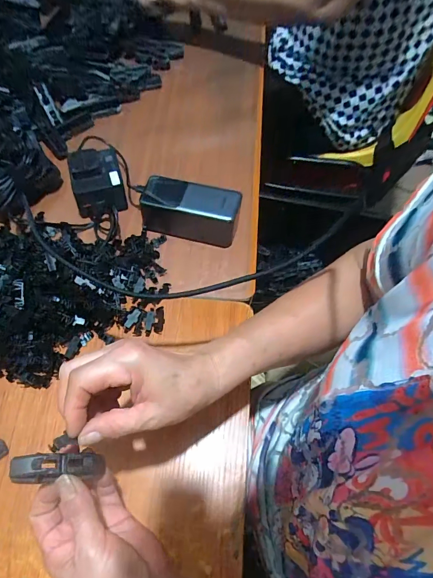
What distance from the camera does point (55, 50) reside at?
0.716 m

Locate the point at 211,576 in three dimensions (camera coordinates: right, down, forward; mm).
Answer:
(-4, 280, 271)

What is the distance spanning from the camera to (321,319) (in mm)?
342

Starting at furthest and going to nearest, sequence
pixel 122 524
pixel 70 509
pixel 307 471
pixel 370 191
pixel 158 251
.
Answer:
pixel 370 191 → pixel 158 251 → pixel 307 471 → pixel 122 524 → pixel 70 509

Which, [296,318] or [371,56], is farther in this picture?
[371,56]

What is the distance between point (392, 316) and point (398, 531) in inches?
5.67

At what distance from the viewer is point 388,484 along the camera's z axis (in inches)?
7.69

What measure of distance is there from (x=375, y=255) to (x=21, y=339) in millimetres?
380

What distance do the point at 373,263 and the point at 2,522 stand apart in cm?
44.7

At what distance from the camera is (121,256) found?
457mm

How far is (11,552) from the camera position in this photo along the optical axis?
264 millimetres

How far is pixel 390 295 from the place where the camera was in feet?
0.897

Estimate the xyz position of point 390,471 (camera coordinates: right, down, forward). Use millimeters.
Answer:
(102, 112, 196)

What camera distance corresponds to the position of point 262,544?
0.349m

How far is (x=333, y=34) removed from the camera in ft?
2.561

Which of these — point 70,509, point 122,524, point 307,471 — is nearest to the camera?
point 70,509

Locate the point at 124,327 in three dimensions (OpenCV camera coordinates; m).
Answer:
(-0.119, 0.056, 0.414)

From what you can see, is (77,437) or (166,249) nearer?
(77,437)

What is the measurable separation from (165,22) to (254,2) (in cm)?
21.0

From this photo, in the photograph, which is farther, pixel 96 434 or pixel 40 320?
pixel 40 320

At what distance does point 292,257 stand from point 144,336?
75.2 cm

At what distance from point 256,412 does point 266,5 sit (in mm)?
651

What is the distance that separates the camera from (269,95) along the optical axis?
861 mm
